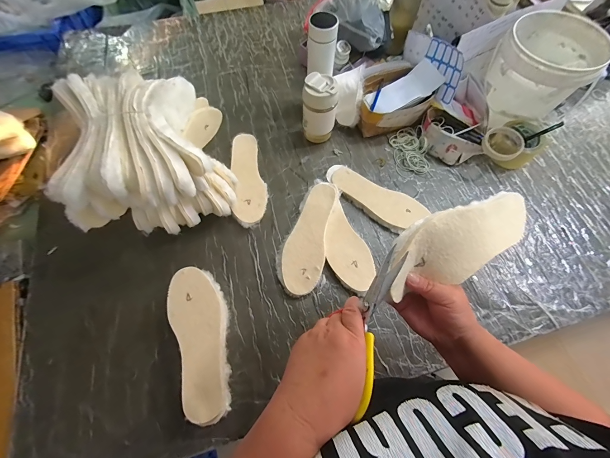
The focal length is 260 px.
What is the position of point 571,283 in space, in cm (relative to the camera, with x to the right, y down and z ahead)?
(56.3, 11.4, 55.9)

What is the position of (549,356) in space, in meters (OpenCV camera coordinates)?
(1.142, 0.598, 1.238)

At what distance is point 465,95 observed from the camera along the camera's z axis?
28.64 inches

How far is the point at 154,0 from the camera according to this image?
126.5 cm

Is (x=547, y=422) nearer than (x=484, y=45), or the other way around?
(x=547, y=422)

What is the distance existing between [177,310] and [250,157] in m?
0.39

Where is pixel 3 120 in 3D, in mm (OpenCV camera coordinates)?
(-678, -245, 595)

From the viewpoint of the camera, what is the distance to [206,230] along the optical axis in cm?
60.2

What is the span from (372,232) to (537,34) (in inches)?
24.91

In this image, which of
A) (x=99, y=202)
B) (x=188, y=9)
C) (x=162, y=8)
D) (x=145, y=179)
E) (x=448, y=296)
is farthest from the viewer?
(x=162, y=8)

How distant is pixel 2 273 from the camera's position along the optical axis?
0.56 m

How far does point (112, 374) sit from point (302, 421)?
0.45 metres

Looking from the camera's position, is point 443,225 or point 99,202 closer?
point 443,225

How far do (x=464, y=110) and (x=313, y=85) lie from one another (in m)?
0.43

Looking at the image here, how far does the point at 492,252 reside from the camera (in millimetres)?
322

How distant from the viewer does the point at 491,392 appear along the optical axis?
0.25 meters

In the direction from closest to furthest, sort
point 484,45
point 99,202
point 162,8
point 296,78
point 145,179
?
1. point 145,179
2. point 99,202
3. point 484,45
4. point 296,78
5. point 162,8

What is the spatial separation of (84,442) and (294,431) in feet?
1.50

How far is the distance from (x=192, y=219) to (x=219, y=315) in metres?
0.20

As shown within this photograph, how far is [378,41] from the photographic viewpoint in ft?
2.21

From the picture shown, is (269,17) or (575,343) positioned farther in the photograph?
(575,343)

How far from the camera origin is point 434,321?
31.1cm

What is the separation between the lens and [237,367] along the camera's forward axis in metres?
0.49
